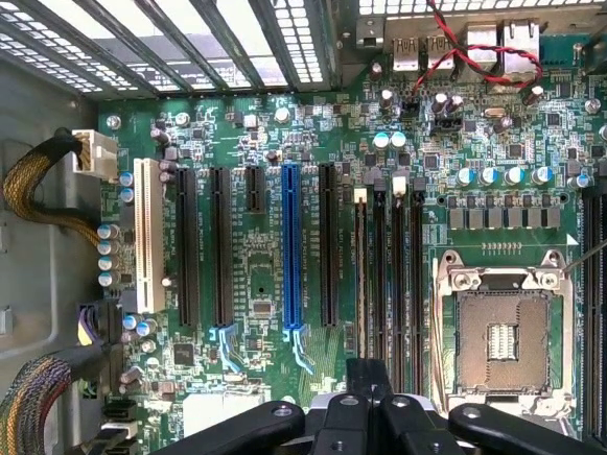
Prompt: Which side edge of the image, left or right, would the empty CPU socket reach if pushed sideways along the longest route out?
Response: left

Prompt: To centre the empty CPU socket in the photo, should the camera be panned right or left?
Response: right

